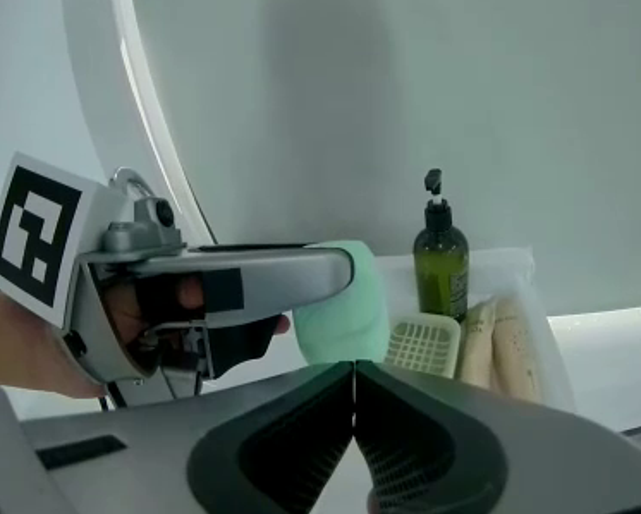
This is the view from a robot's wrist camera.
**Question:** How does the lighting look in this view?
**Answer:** The lighting is fairly dim and cool, with a soft shadow on the pale wall.

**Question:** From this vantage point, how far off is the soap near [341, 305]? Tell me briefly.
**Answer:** The camera is 14.4 centimeters from the soap near [341, 305].

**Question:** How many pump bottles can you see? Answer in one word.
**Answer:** One

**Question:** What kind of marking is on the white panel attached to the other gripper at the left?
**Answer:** A black-and-white square fiducial marker

